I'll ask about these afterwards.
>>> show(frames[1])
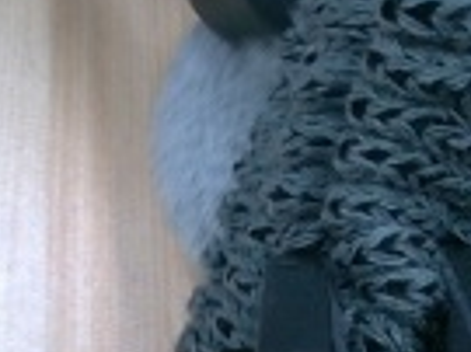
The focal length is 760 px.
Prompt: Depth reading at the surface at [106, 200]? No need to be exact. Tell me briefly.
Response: Somewhere near 15 centimeters.

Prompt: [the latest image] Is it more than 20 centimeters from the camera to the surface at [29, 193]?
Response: no

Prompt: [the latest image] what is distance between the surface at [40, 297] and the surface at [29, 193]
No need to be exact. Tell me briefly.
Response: ~2 centimeters

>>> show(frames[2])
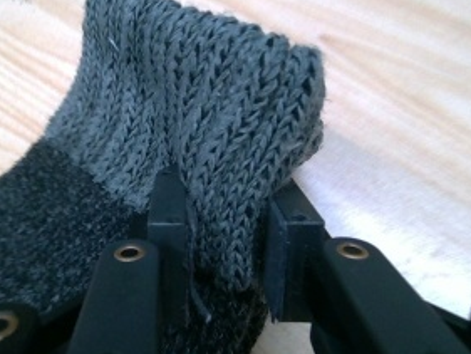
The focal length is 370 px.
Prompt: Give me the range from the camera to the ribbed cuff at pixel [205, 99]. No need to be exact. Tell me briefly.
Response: Maybe 9 centimeters.

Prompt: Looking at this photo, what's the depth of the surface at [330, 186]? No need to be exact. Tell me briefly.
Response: Around 13 centimeters.

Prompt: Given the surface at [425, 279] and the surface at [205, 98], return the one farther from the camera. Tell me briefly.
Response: The surface at [425, 279] is more distant.

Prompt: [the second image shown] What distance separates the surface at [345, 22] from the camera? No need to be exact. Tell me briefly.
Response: Looks like 16 centimeters.

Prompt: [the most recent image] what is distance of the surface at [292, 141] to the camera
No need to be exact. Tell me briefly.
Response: Roughly 8 centimeters from the viewpoint.

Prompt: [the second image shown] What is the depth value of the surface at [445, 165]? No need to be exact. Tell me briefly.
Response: About 13 centimeters.

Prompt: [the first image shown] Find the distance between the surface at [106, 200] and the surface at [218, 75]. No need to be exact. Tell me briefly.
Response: 4 centimeters

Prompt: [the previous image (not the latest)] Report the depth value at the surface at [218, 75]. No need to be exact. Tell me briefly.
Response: Around 17 centimeters.

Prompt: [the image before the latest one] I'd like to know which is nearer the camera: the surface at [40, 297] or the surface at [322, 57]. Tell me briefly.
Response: The nearer one is the surface at [322, 57].

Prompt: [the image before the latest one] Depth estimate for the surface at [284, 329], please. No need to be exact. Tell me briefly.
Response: Depth: 8 centimeters.

